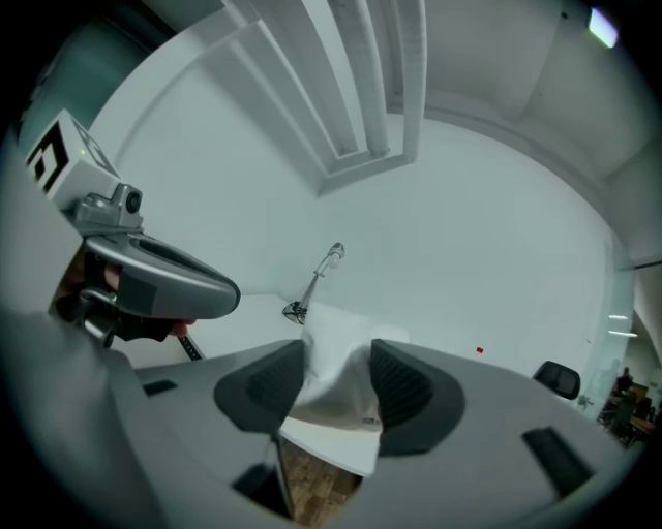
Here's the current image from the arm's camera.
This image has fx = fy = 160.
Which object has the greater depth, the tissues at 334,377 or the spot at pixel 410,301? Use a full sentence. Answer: Of the tissues at 334,377 and the spot at pixel 410,301, the one with the larger depth is the spot at pixel 410,301.
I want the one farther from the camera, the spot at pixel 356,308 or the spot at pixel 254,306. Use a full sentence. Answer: When the spot at pixel 356,308 and the spot at pixel 254,306 are compared by camera distance, the farther is the spot at pixel 356,308.
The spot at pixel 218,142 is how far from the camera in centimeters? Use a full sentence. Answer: The spot at pixel 218,142 is at a depth of 39.5 cm.
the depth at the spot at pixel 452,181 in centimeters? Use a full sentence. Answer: The spot at pixel 452,181 sits 71.4 cm from the camera.
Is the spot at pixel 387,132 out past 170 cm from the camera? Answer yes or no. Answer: No.
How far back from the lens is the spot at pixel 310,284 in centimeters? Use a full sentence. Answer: The depth at the spot at pixel 310,284 is 73.8 cm.
